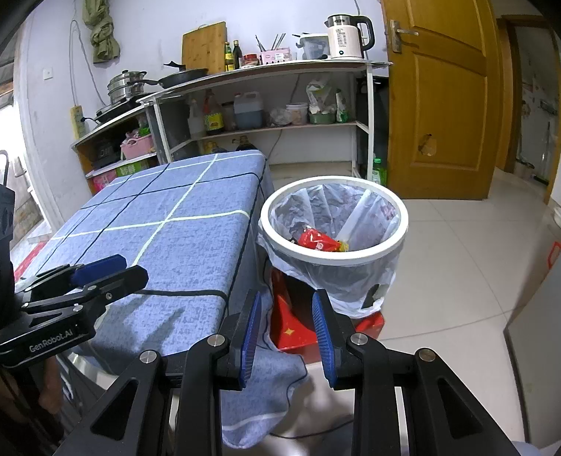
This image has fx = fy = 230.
camera depth of the red wrapper at [318, 240]:
0.420m
camera depth of the white-rimmed trash bin at [392, 243]:
0.276m
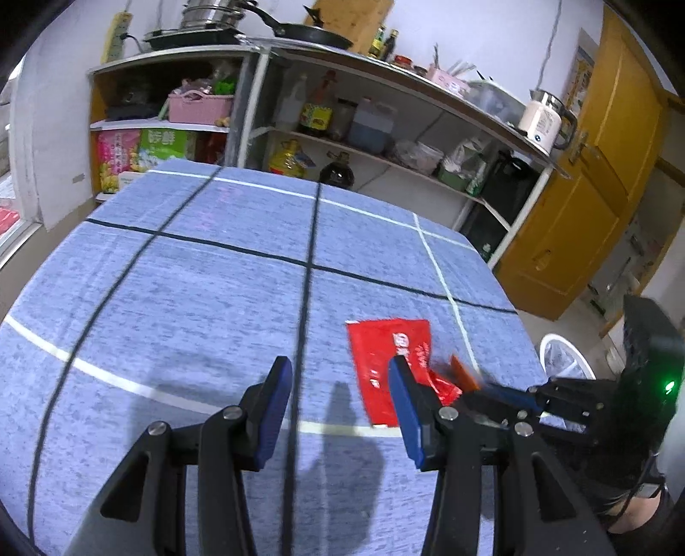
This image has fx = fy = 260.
camera depth of the packet at [383, 353]:
0.193m
camera depth of pixel [535, 232]:
0.902m
